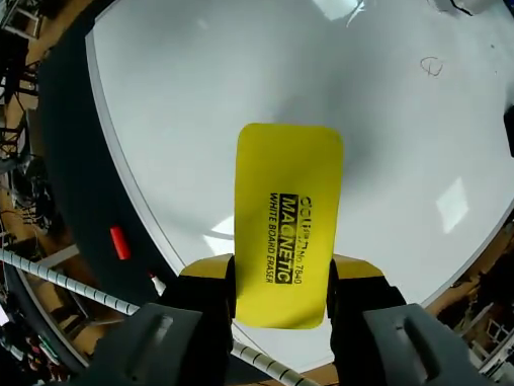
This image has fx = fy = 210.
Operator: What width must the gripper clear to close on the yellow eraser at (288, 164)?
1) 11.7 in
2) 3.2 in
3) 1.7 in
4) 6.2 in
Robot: 3
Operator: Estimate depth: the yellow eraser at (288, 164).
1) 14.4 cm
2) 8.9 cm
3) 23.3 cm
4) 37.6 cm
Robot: 2
